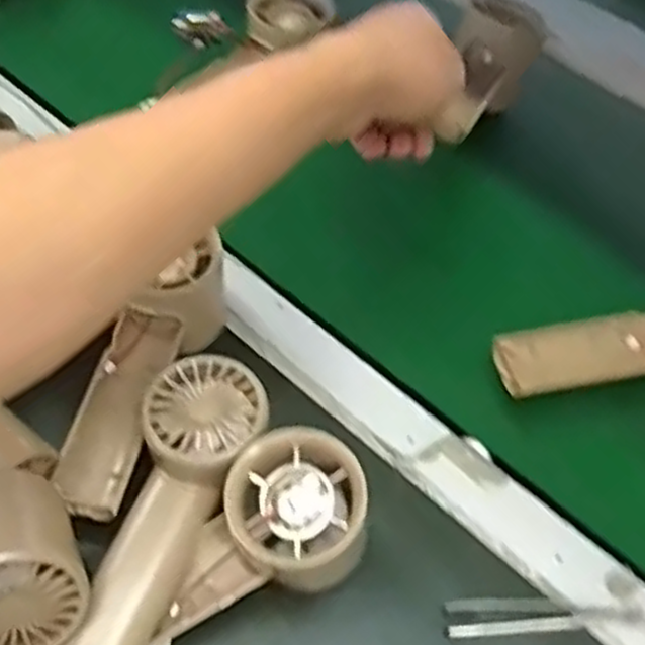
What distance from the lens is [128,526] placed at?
33.3 cm

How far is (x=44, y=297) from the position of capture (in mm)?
246

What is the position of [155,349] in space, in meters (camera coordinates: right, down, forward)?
(-0.084, 0.015, 0.395)

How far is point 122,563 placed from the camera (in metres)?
0.322

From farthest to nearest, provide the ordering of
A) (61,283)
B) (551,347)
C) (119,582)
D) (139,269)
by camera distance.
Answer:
(551,347) → (119,582) → (139,269) → (61,283)

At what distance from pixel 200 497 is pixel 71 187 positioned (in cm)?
15.1

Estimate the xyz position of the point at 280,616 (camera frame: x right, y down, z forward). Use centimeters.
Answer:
(-1.9, 13.3, 34.7)

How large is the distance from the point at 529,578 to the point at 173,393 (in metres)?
0.184

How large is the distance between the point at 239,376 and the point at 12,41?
0.447 m

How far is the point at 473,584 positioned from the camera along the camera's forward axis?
357mm

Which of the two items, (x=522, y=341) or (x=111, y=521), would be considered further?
(x=522, y=341)

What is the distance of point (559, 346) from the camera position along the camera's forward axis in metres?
0.415

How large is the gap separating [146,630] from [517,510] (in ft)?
0.606

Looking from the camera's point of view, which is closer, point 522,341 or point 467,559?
point 467,559

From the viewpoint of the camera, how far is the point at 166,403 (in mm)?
345

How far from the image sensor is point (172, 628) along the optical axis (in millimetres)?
315

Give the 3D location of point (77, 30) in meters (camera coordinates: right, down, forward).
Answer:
(-0.207, -0.240, 0.685)

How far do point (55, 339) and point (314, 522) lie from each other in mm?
130

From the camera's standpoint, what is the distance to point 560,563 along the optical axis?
36.6 centimetres

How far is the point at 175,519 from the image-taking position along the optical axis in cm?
33.5

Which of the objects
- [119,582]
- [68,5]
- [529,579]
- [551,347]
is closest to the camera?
[119,582]

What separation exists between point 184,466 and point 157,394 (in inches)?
1.40

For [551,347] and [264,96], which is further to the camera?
[551,347]
